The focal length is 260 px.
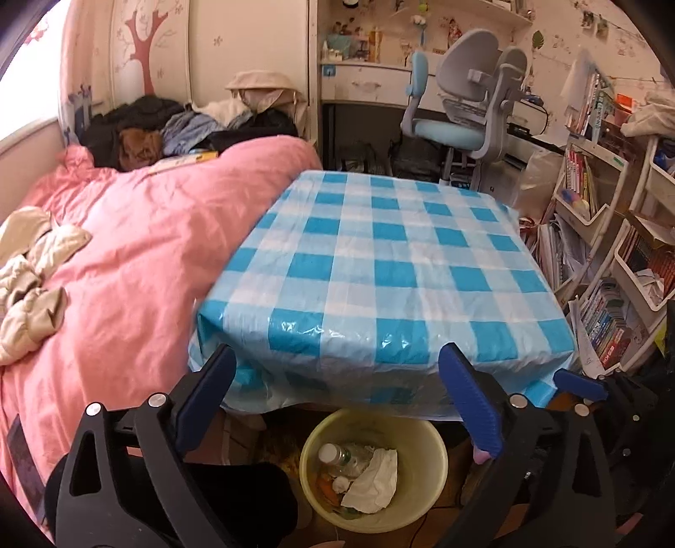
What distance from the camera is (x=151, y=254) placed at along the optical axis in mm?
301

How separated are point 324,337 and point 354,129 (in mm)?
1696

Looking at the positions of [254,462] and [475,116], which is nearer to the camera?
[254,462]

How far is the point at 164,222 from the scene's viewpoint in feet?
1.14

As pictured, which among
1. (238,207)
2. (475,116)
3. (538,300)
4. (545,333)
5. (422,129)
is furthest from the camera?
(422,129)

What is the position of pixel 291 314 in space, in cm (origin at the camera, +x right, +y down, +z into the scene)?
(-4.9, 4.3, 28.0)

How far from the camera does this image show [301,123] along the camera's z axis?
1.00 metres

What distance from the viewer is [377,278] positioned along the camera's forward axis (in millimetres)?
335

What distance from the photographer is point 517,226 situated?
550 millimetres

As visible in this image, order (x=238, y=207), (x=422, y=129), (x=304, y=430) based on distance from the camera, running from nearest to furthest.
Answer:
1. (x=238, y=207)
2. (x=304, y=430)
3. (x=422, y=129)

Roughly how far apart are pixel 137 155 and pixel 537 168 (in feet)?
5.26

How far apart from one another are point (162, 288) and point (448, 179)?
1.16 meters

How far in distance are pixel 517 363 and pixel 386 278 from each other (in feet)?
0.66

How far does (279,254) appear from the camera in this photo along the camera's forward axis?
36.4 centimetres

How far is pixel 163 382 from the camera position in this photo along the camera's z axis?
0.20 m

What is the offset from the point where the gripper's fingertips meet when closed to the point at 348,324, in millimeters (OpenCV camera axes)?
(14, 17, 142)

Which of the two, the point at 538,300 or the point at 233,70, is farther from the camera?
the point at 233,70

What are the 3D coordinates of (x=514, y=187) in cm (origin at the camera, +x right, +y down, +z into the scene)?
(75.2, -36.9, 86.5)

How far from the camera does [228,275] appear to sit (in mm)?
325

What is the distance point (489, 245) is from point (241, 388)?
0.45 metres

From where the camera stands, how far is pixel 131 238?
320 mm

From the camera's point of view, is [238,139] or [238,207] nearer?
[238,207]

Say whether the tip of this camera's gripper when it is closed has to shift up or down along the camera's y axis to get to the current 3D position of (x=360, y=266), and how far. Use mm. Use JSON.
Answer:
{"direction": "up", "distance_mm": 46}

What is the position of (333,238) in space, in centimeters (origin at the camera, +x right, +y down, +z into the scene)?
(-0.4, -5.7, 40.4)

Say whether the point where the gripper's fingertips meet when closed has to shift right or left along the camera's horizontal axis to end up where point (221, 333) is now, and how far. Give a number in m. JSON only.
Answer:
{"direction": "left", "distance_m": 0.133}

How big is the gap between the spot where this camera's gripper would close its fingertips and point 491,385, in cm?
7.9

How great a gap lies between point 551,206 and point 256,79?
1.31 meters
